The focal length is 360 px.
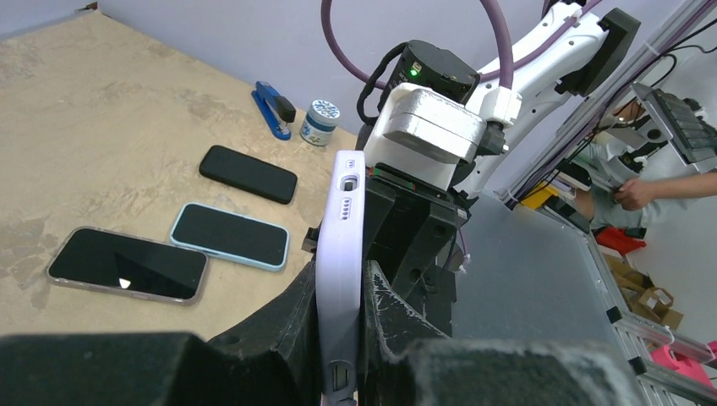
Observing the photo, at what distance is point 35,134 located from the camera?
1.581 ft

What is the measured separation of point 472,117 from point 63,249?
0.45 metres

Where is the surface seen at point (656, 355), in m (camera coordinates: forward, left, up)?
(0.728, -0.594, -0.302)

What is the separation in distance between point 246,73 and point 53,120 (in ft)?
1.28

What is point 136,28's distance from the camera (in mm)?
774

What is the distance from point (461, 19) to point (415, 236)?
61.9cm

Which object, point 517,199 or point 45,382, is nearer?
point 45,382

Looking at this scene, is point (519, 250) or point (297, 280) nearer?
point (297, 280)

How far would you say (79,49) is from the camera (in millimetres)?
632

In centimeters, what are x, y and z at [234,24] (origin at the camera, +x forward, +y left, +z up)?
(74.7, 26.8, 37.7)

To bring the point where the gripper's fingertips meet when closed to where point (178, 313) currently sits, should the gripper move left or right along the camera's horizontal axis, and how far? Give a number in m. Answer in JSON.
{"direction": "left", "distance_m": 0.202}

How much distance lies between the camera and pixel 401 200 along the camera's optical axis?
0.22 metres

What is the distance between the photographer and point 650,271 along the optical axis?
2.38 metres

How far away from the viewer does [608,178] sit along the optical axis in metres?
1.27

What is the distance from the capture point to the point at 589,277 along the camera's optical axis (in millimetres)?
840

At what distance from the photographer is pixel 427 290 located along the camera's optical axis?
1.893 feet

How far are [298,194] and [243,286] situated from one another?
7.95 inches

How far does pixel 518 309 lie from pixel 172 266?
0.56 meters

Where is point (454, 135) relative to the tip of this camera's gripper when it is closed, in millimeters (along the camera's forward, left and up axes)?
(29, -52, 59)

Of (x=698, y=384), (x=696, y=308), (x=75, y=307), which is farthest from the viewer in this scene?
(x=696, y=308)

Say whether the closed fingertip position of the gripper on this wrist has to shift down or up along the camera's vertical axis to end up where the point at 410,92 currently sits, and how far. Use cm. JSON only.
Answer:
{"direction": "up", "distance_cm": 8.3}

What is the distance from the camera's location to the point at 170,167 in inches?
21.41

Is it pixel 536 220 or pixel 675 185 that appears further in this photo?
pixel 675 185

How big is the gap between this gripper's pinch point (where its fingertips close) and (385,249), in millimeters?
94

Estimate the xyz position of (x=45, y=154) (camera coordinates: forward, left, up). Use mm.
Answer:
(469, 416, 68)

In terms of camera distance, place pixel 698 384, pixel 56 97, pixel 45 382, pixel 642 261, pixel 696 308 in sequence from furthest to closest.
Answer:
1. pixel 642 261
2. pixel 696 308
3. pixel 698 384
4. pixel 56 97
5. pixel 45 382

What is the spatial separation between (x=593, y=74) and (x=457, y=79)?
274 millimetres
